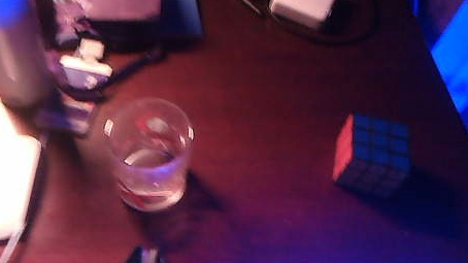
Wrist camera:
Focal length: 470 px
Question: In standard image pixel coordinates, would the check x(the cup at pixel 148,133) < x(the cube at pixel 373,164) pass?
Answer: Yes

Question: Does dragging the cup at pixel 148,133 rightward take it away from the middle of the image?
Answer: No

